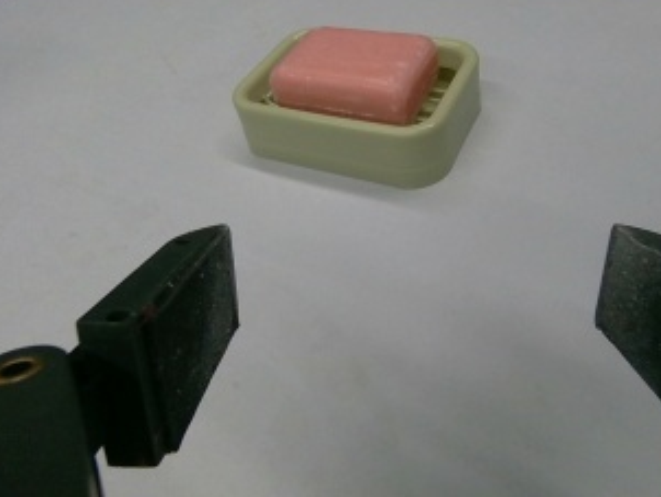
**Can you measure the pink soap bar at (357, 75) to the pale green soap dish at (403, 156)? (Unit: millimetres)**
46 mm or so.

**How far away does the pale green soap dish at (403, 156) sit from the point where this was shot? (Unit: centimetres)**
22.3 cm.

